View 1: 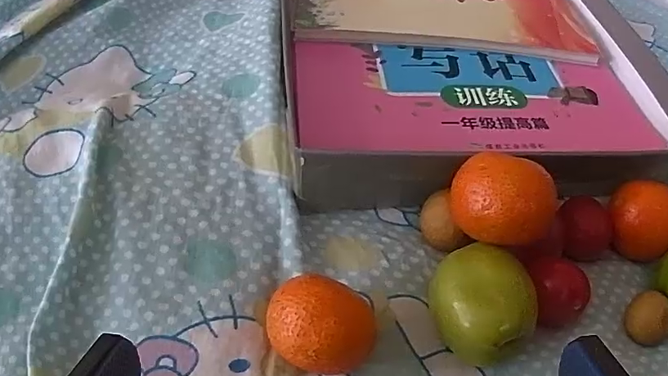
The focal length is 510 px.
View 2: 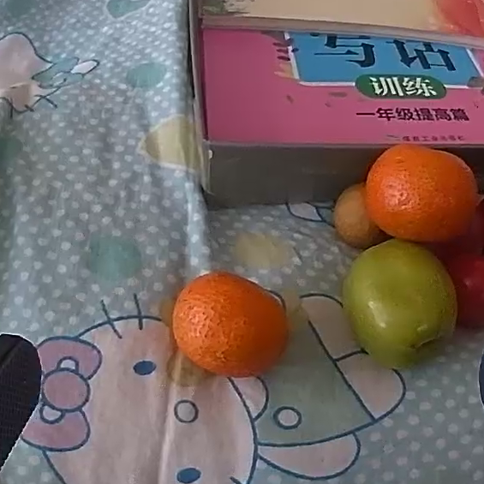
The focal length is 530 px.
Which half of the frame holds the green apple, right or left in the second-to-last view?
right
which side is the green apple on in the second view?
right
